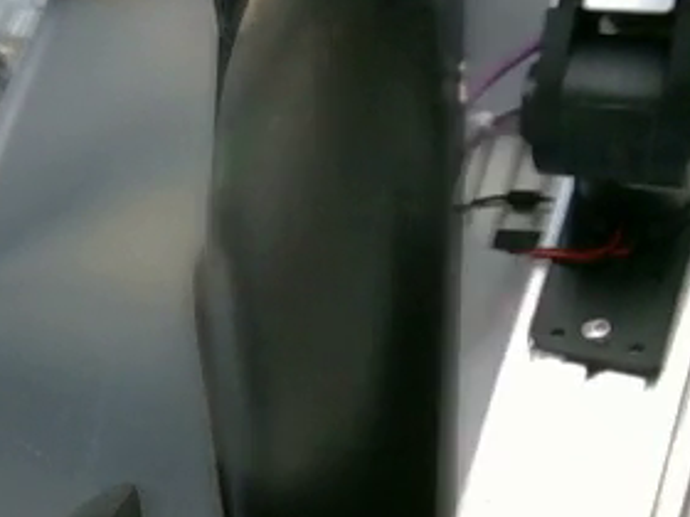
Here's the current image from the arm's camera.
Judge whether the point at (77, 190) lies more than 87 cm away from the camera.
no
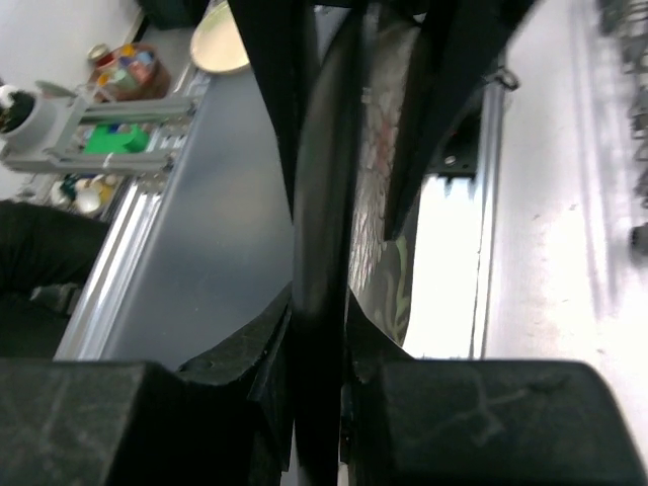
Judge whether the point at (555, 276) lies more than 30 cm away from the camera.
yes
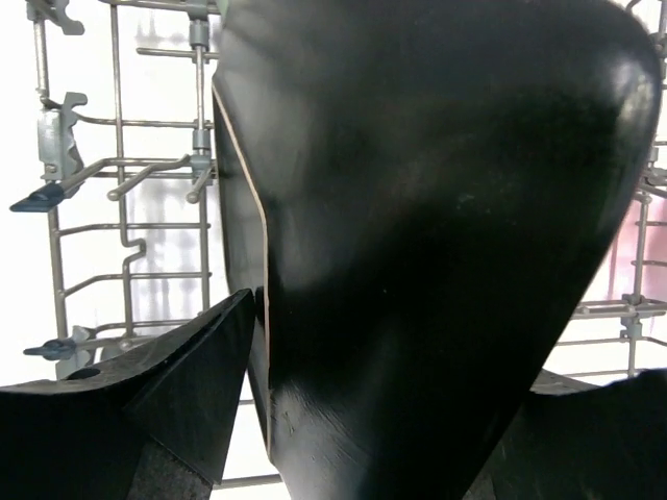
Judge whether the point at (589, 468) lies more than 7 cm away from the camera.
no
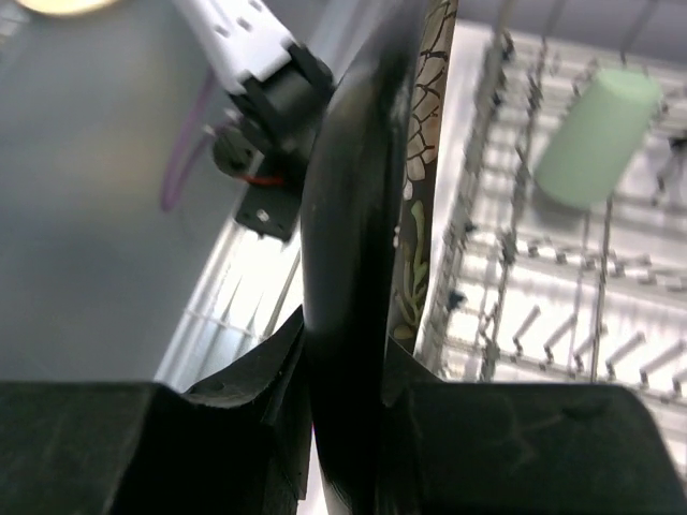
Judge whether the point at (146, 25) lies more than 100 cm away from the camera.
no
